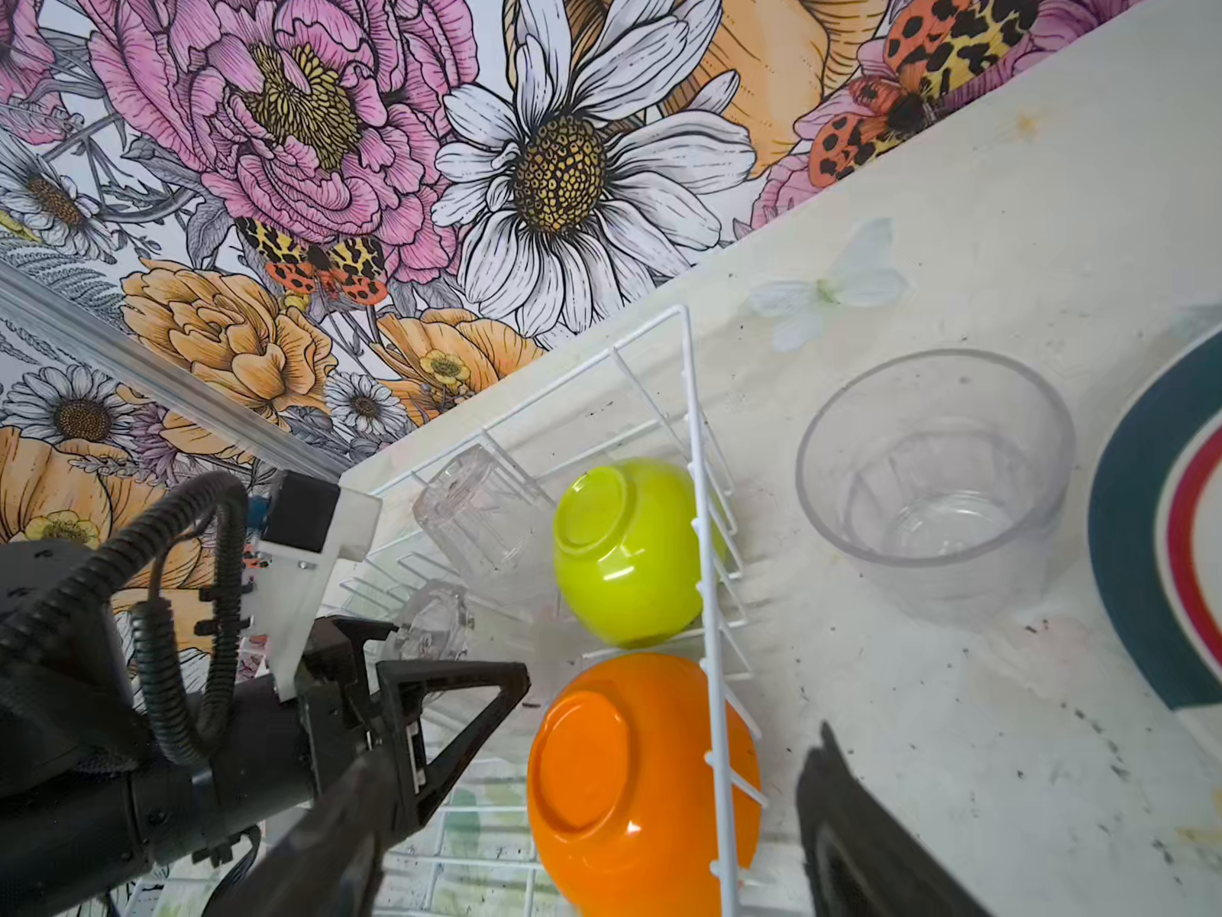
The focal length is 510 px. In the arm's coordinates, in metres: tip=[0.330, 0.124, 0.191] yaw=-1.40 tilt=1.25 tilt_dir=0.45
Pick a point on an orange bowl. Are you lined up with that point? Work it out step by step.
Orange bowl: at (620, 778)
Spot straight below the gripper: (869, 860)
Error right in the picture: about -0.066 m
Error up in the picture: about 0.025 m
Picture right, in the arm's axes = (cos(yaw), sin(yaw)) = (cos(-1.40), sin(-1.40)) = (0.170, -0.985)
Picture up, in the arm's axes = (-sin(yaw), cos(yaw)) = (0.985, 0.170)
Move = error right * picture right + error up * picture up = -0.066 * (0.170, -0.985) + 0.025 * (0.985, 0.170) = (0.013, 0.069) m
Goal = tip + move = (0.330, 0.124) + (0.013, 0.069) = (0.343, 0.193) m
Distance to move = sqrt(0.013^2 + 0.069^2) = 0.070 m
Lined up (within 0.02 m)? 0.070 >= 0.02, so no
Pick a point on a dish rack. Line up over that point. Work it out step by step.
Dish rack: at (605, 390)
Spot straight below the gripper: (869, 860)
Error right in the picture: about -0.123 m
Error up in the picture: about 0.350 m
Picture right, in the arm's axes = (cos(yaw), sin(yaw)) = (cos(-1.40), sin(-1.40)) = (0.170, -0.985)
Picture up, in the arm's axes = (-sin(yaw), cos(yaw)) = (0.985, 0.170)
Move = error right * picture right + error up * picture up = -0.123 * (0.170, -0.985) + 0.350 * (0.985, 0.170) = (0.324, 0.181) m
Goal = tip + move = (0.330, 0.124) + (0.324, 0.181) = (0.654, 0.305) m
Distance to move = sqrt(0.324^2 + 0.181^2) = 0.371 m
Lined up before moving (within 0.02 m)? 0.371 >= 0.02, so no
